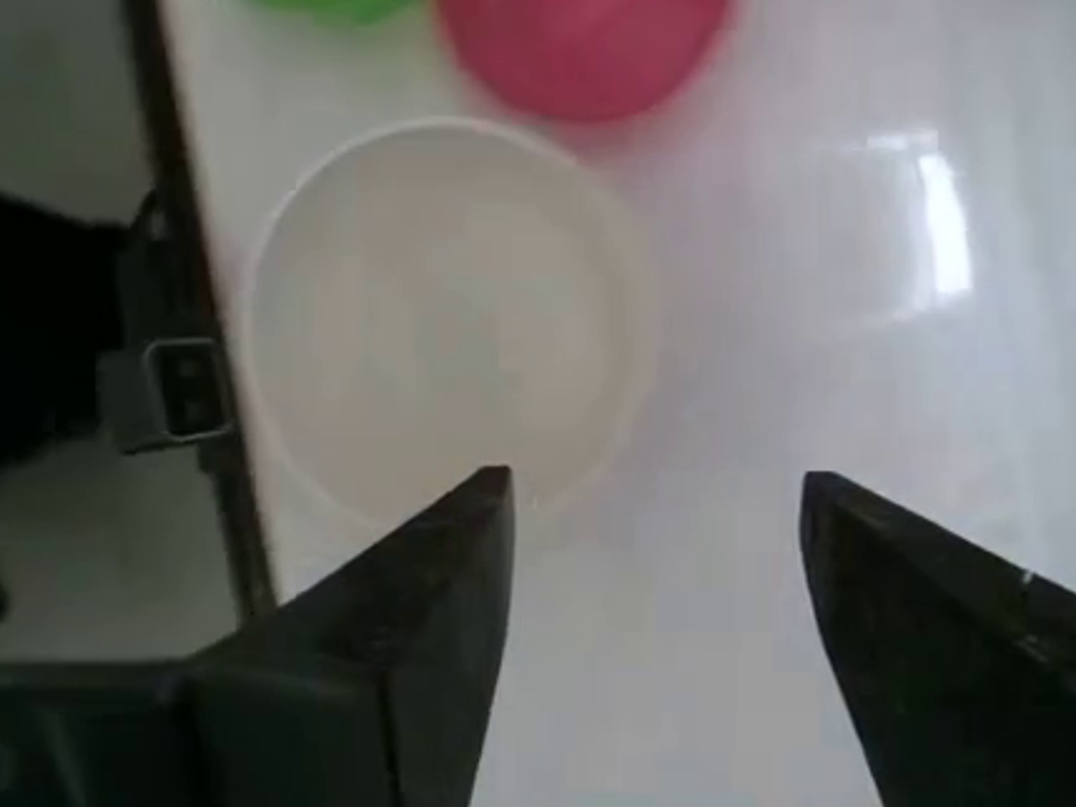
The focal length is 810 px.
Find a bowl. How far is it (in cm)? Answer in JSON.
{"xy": [440, 322], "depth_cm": 34.0}
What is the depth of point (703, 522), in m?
0.346
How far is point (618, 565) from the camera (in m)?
0.353
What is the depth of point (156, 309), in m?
0.342
